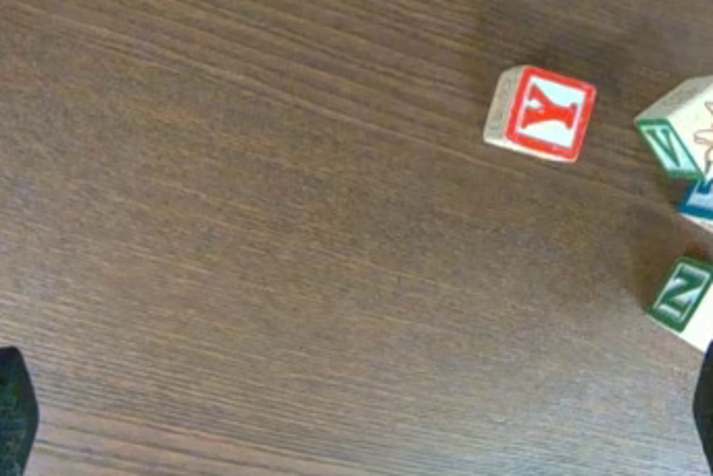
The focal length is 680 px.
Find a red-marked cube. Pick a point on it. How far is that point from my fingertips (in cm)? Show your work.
Where the fingertips would meet: at (364, 383), depth ≈ 9.5 cm
Red-marked cube: at (543, 103), depth ≈ 25.4 cm
Forward = object depth - fingertip depth = 25.4 - 9.5 = 15.9 cm
Right of the fingertips ≈ 6.5 cm
Down from the fingertips ≈ -4.9 cm
Straight-line distance = √(forward² + right² + down²) = √(15.9² + 6.5² + (-4.9)²) = 17.9 cm
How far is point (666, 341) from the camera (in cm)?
29.1
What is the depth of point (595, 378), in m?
0.289
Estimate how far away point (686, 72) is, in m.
0.291
